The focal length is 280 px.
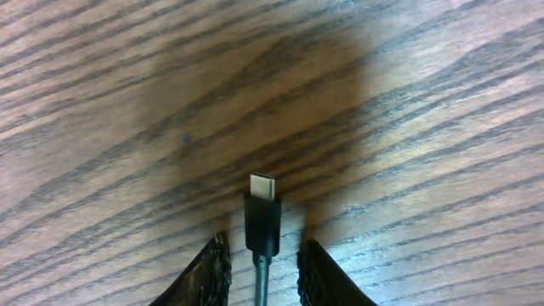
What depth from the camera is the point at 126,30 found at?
0.08 meters

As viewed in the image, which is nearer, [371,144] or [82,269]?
[371,144]

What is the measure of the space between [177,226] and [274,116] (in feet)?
0.17

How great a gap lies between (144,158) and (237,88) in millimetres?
39

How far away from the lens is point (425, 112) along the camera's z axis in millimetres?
79

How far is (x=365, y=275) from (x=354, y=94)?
0.07 m

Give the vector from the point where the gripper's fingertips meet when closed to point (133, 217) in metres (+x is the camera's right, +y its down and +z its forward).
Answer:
(-0.049, -0.011, 0.003)

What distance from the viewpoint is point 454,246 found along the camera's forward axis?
0.302ft

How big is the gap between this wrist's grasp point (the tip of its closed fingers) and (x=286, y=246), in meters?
0.006

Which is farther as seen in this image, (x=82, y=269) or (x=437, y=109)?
(x=82, y=269)

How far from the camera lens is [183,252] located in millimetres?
101

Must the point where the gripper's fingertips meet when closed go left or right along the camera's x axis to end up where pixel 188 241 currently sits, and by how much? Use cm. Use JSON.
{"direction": "left", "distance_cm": 2.9}

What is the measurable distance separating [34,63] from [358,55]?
0.317 ft

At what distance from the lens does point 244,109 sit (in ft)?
0.27

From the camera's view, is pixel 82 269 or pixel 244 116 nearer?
pixel 244 116

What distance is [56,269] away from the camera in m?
0.11

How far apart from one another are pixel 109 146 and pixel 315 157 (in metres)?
0.07

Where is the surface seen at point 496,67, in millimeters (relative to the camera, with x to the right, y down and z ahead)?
(61, -23, 74)

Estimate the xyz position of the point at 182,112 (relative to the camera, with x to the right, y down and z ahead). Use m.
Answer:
(-0.027, -0.012, 0.084)

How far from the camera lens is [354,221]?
92mm

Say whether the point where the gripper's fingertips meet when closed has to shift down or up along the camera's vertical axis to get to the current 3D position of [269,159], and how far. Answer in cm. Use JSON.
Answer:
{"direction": "up", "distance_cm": 3.2}

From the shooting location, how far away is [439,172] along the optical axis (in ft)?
0.28

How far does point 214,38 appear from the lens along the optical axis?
0.08m

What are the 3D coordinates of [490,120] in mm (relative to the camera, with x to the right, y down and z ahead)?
(63, -9, 78)

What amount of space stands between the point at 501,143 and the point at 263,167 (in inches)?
2.79
